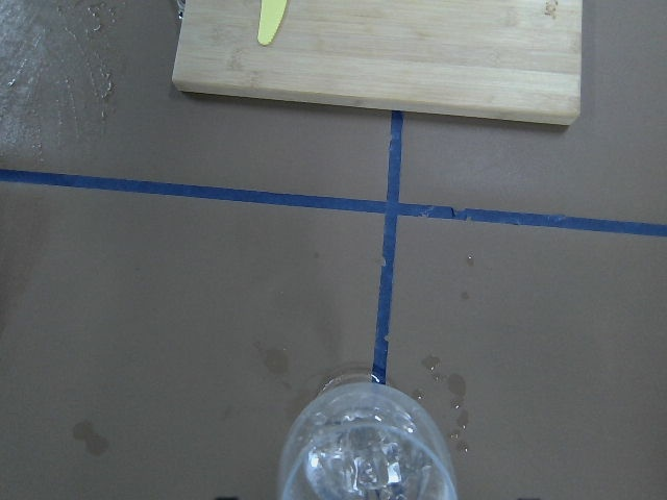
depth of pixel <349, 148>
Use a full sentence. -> In camera coordinates, pixel <349, 148> has a depth of 39.9 cm.
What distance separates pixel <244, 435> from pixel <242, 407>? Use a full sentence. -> A string stretched from pixel <244, 435> to pixel <242, 407> would measure 2.0 cm.
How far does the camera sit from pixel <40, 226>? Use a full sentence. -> From where the picture was taken, pixel <40, 226> is about 39.5 cm away.
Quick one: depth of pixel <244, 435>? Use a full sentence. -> Along the camera's viewing axis, pixel <244, 435> is 36.3 cm out.
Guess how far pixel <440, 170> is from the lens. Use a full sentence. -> Along the camera's viewing axis, pixel <440, 170> is 39.4 cm out.
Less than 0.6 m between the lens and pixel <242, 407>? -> yes
